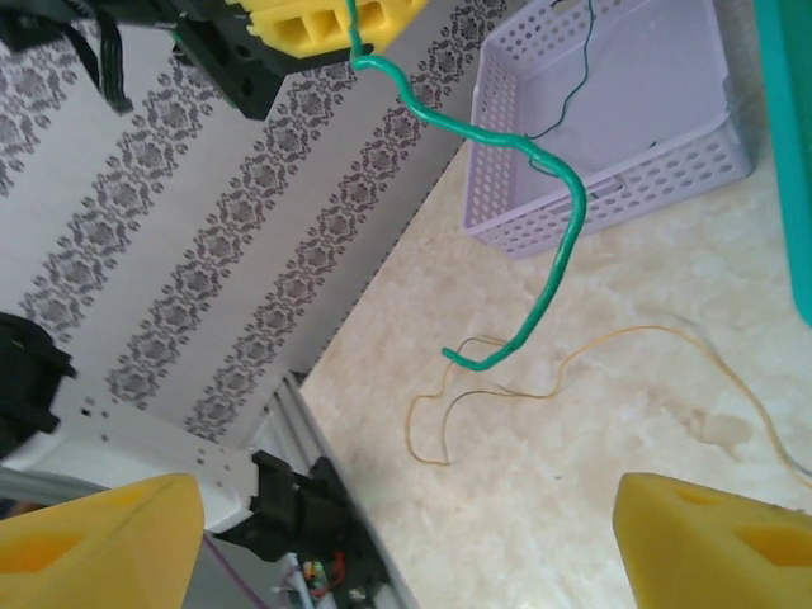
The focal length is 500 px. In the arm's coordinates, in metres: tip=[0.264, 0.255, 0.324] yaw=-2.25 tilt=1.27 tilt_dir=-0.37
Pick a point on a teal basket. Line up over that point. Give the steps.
Teal basket: at (793, 72)
Where the gripper would land: below the picture
Gap right in the picture ≈ 0.137 m
Gap up in the picture ≈ 0.273 m
Picture right, in the arm's axes = (cos(yaw), sin(yaw)) = (cos(-2.25), sin(-2.25)) = (-0.628, -0.778)
Picture up, in the arm's axes = (-sin(yaw), cos(yaw)) = (0.778, -0.628)
Move = gap right × picture right + gap up × picture up = 0.137 × (-0.628, -0.778) + 0.273 × (0.778, -0.628) = (0.126, -0.278) m
New position = tip + move = (0.264, 0.255) + (0.126, -0.278) = (0.390, -0.023) m
Length of the move = √(0.126² + (-0.278)²) = 0.305 m
Lined up already (within 0.02 m)? 0.305 ≥ 0.02, so no
